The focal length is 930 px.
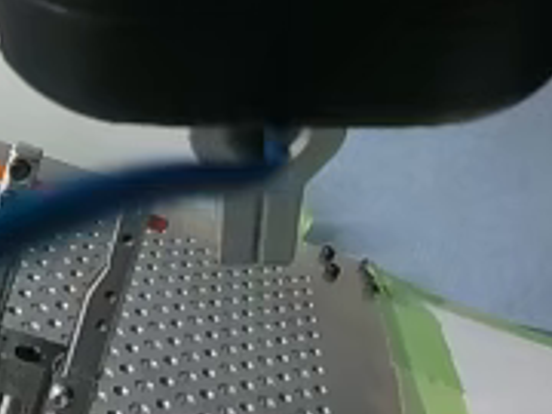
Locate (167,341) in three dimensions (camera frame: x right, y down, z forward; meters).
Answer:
(-0.055, 0.069, 0.472)

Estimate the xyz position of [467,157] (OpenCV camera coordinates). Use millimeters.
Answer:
(184, -48, 923)

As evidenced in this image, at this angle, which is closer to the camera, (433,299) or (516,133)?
(433,299)

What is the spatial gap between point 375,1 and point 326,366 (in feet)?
1.446

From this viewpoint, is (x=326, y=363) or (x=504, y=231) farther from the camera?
(x=504, y=231)

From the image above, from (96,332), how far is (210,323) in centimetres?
32.2

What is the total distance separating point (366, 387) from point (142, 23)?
1.452 feet

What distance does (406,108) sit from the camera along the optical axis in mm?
92

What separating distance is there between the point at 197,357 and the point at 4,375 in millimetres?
281

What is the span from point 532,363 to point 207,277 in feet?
0.752

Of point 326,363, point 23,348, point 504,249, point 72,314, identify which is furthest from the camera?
point 504,249

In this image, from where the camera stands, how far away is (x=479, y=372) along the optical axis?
1.926 ft

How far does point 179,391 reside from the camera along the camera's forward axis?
1.425 feet

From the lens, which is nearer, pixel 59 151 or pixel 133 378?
pixel 133 378

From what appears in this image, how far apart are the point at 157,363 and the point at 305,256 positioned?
221 mm

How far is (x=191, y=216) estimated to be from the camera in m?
0.646

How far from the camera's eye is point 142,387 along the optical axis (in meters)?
0.429

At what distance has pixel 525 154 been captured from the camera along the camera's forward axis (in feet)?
3.115

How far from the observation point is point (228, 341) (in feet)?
1.632

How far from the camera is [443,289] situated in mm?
716

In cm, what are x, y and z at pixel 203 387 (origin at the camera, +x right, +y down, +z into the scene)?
(-3.4, 8.6, 44.4)

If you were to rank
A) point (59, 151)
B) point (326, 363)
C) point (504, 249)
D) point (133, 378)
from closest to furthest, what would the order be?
point (133, 378) → point (326, 363) → point (504, 249) → point (59, 151)

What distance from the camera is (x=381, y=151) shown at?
35.79 inches
